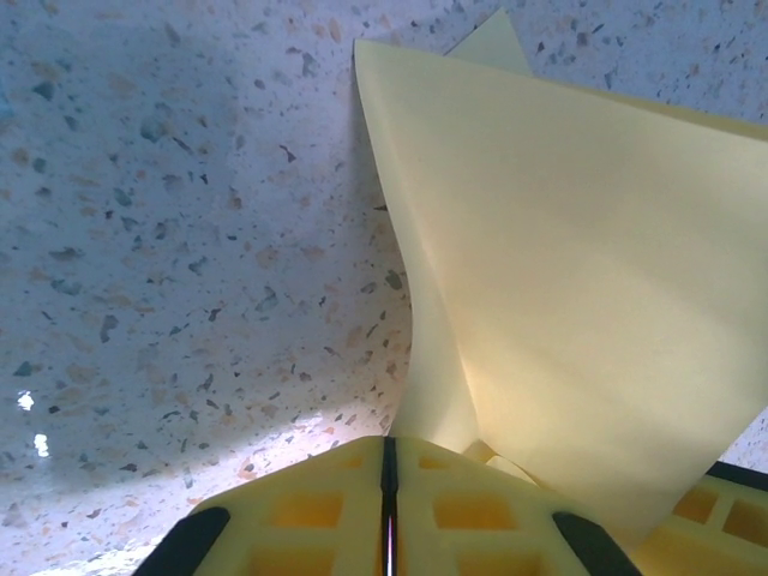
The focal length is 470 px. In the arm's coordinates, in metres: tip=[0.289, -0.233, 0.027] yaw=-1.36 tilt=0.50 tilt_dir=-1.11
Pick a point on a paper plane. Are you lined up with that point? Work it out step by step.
Paper plane: pixel (576, 276)
Where the gripper would land: (354, 412)
Error right in the image: about 0.038 m
Error up in the image: about 0.035 m
Image right, in the arm's axes = (cos(yaw), sin(yaw)) = (cos(-1.36), sin(-1.36)) = (0.209, -0.978)
Image up, in the arm's axes = (-sin(yaw), cos(yaw)) = (0.978, 0.209)
Move = error right * image right + error up * image up = 0.038 * (0.209, -0.978) + 0.035 * (0.978, 0.209) = (0.042, -0.030) m
Goal = tip + move = (0.289, -0.233) + (0.042, -0.030) = (0.331, -0.263) m
Length of the move = sqrt(0.042^2 + (-0.030)^2) = 0.052 m
Lined up (within 0.02 m)? 0.052 >= 0.02, so no
